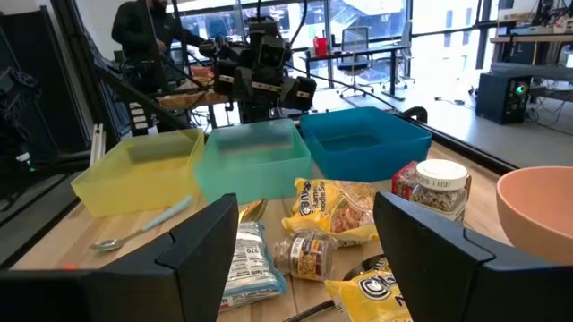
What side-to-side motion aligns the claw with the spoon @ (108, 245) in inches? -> 9.9 inches to the left
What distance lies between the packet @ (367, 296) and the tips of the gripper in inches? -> 5.3 inches
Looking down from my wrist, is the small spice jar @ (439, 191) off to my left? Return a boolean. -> false
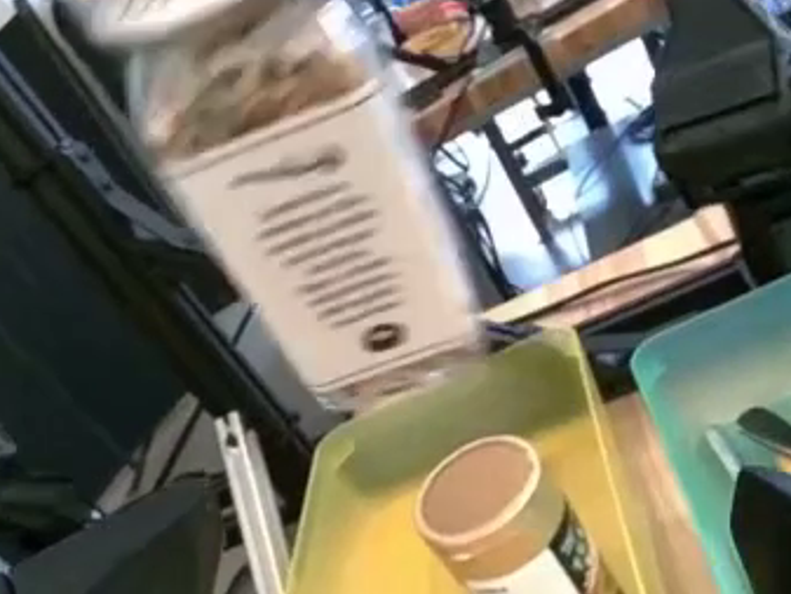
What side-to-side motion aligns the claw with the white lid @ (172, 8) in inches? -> 2.0 inches to the left
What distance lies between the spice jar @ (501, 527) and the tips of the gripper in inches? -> 7.4 inches
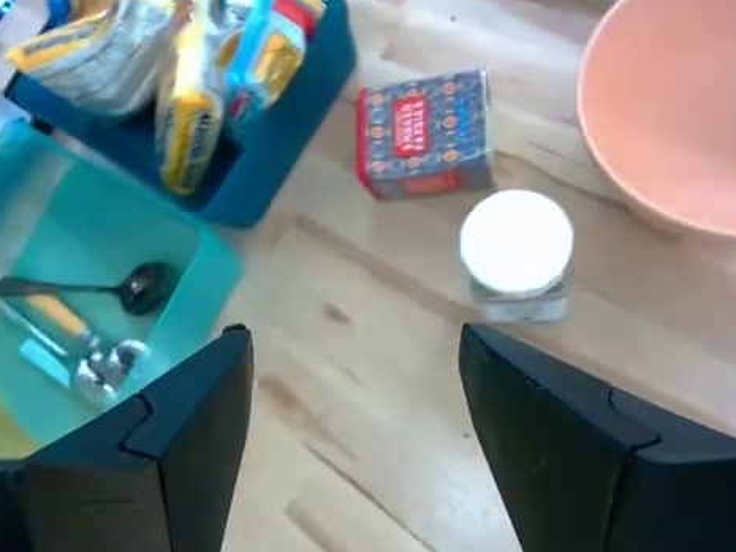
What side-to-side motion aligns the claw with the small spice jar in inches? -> 2.9 inches to the right
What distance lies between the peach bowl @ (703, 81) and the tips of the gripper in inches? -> 11.5 inches
